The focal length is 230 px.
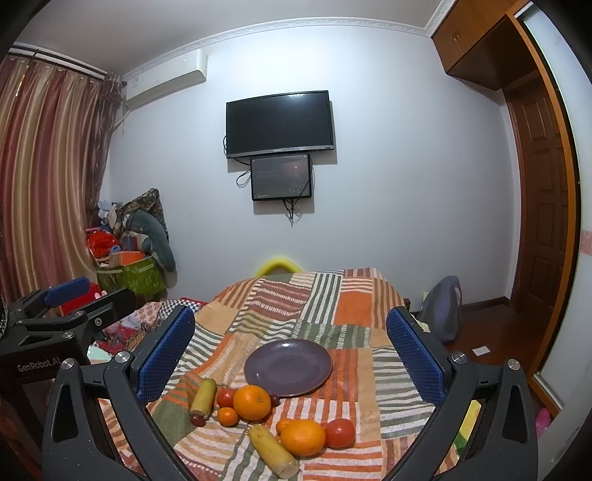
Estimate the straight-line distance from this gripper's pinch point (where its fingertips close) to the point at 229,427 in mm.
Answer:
333

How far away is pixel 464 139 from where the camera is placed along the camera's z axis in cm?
125.1

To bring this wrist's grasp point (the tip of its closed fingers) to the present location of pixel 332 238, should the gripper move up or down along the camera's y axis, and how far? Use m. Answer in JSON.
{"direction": "up", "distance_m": 0.080}

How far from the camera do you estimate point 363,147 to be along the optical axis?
1.390 m

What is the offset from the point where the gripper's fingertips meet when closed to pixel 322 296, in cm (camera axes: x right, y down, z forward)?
(11.1, 13.9, 64.1)

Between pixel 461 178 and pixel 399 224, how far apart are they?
26.21 inches

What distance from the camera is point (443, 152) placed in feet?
4.293

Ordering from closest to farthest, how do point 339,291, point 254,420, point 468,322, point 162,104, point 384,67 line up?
1. point 254,420
2. point 339,291
3. point 384,67
4. point 468,322
5. point 162,104

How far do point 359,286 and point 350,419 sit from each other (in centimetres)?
55.4

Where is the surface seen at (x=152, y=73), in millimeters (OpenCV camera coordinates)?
(-1215, -1524, 1310)

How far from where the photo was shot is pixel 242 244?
5.307 ft

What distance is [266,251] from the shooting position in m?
1.605

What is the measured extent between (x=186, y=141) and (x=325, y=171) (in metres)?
1.091

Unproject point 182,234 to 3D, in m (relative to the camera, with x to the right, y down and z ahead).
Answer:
(-0.836, -0.085, 1.662)

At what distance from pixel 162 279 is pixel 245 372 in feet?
5.131

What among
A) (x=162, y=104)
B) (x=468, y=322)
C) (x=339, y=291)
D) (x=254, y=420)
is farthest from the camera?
(x=162, y=104)

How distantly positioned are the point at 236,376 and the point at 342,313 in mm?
376

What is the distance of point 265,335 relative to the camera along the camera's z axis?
1.967ft

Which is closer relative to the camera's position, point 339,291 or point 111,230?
point 339,291

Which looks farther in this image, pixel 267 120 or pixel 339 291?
pixel 267 120

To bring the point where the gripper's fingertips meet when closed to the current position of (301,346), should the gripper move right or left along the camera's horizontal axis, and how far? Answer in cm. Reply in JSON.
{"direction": "right", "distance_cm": 2.9}

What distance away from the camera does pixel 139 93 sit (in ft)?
4.460

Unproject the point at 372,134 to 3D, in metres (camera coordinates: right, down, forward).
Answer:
(0.572, -0.759, 1.365)

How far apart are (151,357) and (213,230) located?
64.61 inches

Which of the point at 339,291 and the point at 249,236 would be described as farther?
the point at 249,236

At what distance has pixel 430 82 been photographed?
119.9 cm

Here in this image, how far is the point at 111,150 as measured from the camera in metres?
1.617
